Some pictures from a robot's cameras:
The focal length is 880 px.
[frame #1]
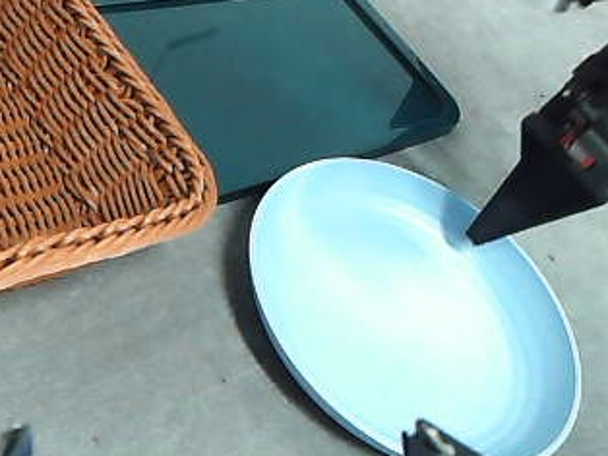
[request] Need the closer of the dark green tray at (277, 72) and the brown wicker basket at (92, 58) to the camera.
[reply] The brown wicker basket, by the look of it.
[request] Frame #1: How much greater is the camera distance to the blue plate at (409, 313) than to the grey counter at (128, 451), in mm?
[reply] I'd say 131 mm.
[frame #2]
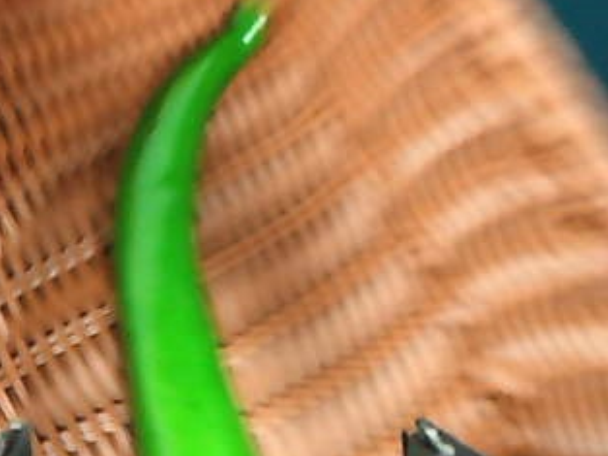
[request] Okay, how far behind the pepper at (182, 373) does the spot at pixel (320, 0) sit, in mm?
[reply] The spot at pixel (320, 0) is farther by 46 mm.
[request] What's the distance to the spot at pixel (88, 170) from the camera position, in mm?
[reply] The camera is 248 mm from the spot at pixel (88, 170).
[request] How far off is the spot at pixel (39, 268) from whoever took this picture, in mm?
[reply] About 238 mm.
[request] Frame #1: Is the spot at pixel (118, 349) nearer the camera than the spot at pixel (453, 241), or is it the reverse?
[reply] the spot at pixel (118, 349)
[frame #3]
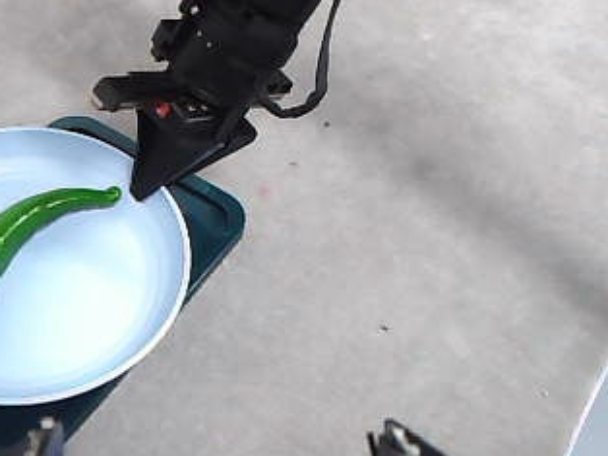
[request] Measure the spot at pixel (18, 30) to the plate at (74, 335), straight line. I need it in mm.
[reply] That's roughly 295 mm.
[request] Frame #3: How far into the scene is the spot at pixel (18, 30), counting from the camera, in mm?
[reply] Approximately 687 mm.
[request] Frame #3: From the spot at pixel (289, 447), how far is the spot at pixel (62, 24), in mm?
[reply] I'd say 398 mm.
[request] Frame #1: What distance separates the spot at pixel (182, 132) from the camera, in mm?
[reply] Approximately 400 mm.
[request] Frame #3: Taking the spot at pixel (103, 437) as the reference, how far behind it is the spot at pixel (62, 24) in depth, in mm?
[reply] by 223 mm
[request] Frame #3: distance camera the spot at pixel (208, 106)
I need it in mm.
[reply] Somewhere near 480 mm.
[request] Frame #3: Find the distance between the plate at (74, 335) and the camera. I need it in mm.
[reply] 511 mm, roughly.
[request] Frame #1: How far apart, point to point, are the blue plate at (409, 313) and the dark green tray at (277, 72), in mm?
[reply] They're about 185 mm apart.
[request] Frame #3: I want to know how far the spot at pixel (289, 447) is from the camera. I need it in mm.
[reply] It's 491 mm away.
